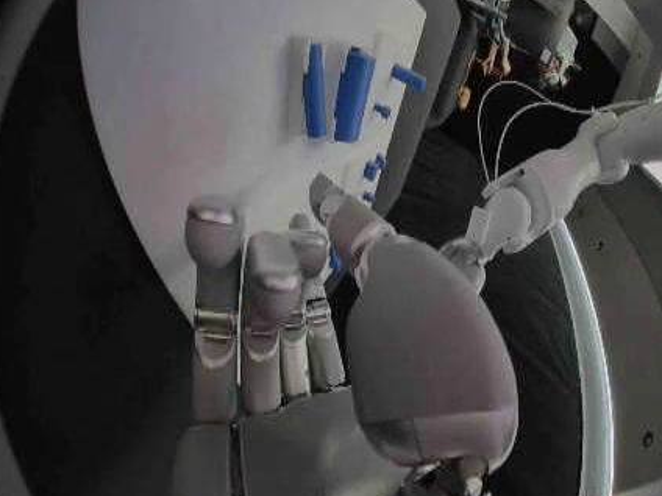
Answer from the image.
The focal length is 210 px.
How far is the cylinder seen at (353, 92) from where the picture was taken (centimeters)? 14.0 centimeters.
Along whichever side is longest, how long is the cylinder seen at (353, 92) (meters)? 0.062 meters.
